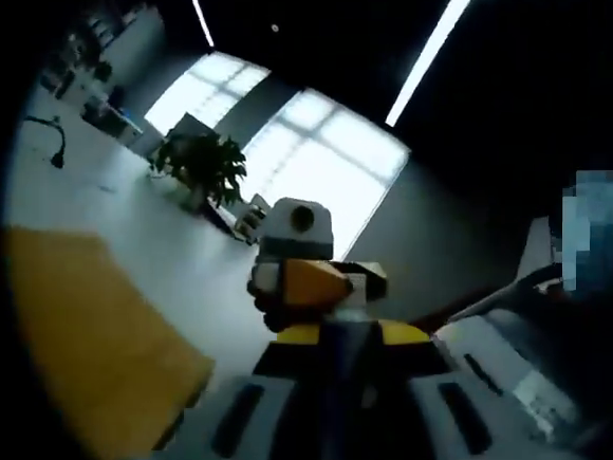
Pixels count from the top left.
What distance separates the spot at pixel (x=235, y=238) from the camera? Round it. 1.1 m.
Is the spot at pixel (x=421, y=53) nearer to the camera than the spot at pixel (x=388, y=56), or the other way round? The spot at pixel (x=421, y=53).
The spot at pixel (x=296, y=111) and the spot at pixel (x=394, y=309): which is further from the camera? The spot at pixel (x=296, y=111).
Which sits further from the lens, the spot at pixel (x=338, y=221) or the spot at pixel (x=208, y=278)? The spot at pixel (x=338, y=221).
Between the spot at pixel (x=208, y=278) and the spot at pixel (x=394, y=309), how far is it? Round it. 2.5 m.
